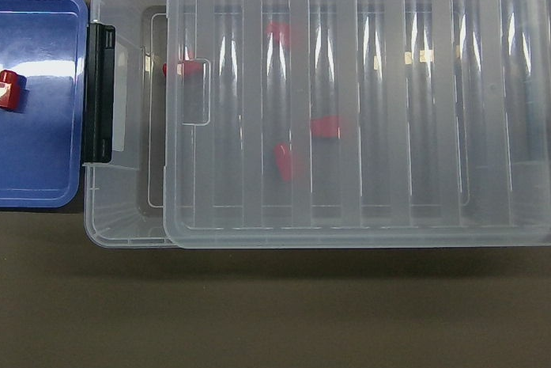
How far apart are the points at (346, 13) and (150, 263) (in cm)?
47.9
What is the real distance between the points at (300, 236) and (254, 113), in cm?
16.1
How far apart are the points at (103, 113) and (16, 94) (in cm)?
24.1
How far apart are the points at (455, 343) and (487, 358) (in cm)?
5.2
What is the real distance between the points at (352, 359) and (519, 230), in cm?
32.9
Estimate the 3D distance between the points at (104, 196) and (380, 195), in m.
0.43
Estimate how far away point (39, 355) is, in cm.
81.1
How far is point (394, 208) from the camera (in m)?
0.66
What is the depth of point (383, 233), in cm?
66.0
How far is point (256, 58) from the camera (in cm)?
69.3
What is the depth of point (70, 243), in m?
0.84
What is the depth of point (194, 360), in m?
0.81
